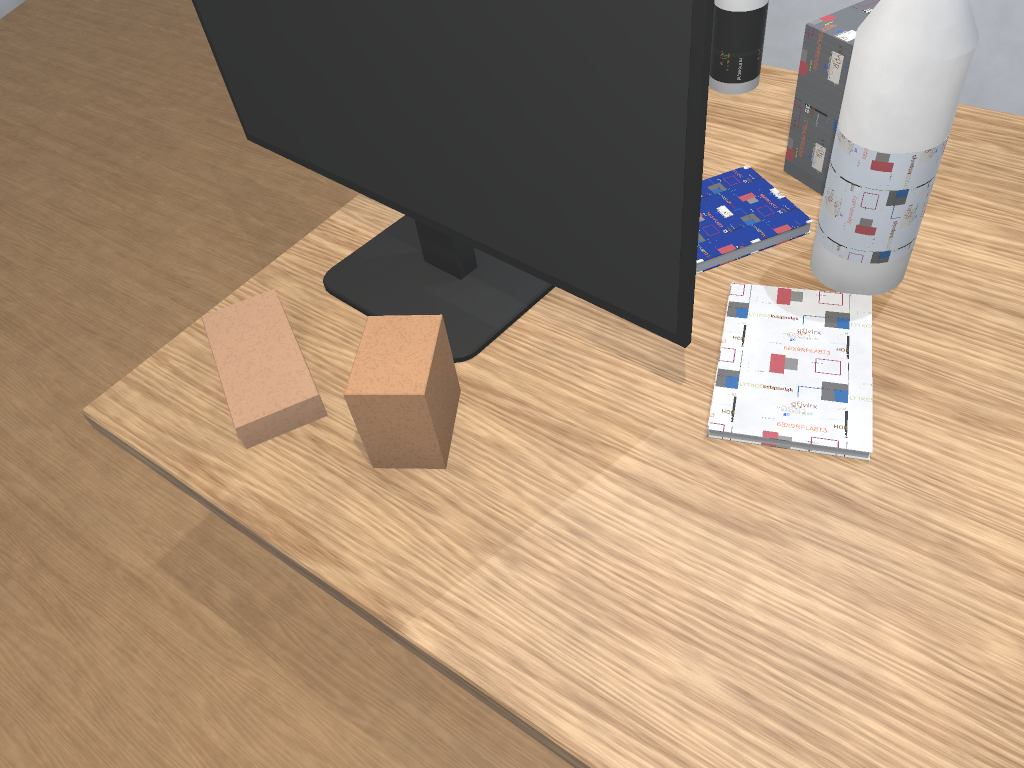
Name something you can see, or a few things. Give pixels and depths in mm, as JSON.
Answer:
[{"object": "book", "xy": [795, 371], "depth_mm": 702}, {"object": "box", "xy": [262, 369], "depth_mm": 752}]

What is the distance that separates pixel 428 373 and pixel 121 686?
3.859 feet

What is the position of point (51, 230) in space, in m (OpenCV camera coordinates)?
(-1.426, -0.475, 2.493)

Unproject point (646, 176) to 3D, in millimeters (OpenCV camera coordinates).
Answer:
(93, -143, 557)

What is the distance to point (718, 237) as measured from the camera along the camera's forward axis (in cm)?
83.0

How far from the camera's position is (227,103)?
2929 millimetres

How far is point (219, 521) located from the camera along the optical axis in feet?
5.484

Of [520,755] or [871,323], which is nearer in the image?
[871,323]

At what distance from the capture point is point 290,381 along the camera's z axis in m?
0.737

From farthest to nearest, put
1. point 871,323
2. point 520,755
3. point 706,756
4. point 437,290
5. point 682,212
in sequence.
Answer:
point 520,755 > point 437,290 > point 871,323 > point 682,212 > point 706,756

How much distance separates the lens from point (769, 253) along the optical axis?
82.6 centimetres

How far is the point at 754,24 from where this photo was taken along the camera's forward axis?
97.7cm

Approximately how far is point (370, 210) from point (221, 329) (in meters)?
0.253

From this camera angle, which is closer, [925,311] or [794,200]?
[925,311]

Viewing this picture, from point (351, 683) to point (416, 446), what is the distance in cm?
89.7

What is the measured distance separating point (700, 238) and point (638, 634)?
432mm

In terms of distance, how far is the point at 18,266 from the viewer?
2.382m

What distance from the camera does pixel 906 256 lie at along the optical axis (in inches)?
29.39
